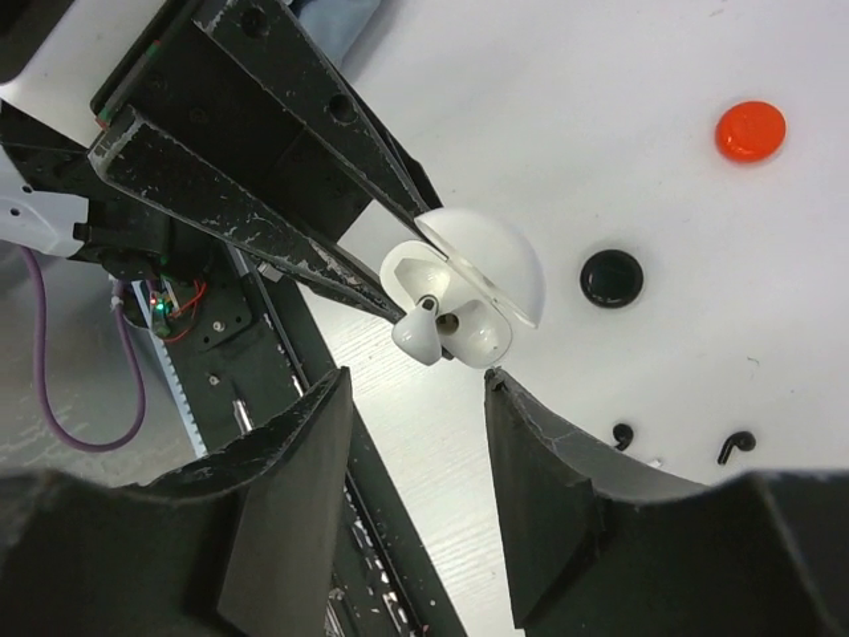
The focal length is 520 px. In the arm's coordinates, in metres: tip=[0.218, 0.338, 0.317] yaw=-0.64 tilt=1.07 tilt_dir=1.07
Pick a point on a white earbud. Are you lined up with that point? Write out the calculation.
White earbud: at (414, 332)
Where the gripper would land if lowered straight down: (506, 396)
Offset right in the image: about 0.000 m
Offset up in the image: about 0.013 m
Image right, in the arm's axes = (cos(yaw), sin(yaw)) = (cos(-0.64), sin(-0.64)) = (0.802, -0.597)
Image up, in the arm's axes = (-sin(yaw), cos(yaw)) = (0.597, 0.802)
Move = offset right * image right + offset up * image up = 0.000 * (0.802, -0.597) + 0.013 * (0.597, 0.802) = (0.008, 0.010) m
New position = tip + move = (0.218, 0.338) + (0.008, 0.010) = (0.226, 0.348) m
Length of the move = sqrt(0.008^2 + 0.010^2) = 0.013 m
Lined up (within 0.02 m)? 0.013 < 0.02, so yes
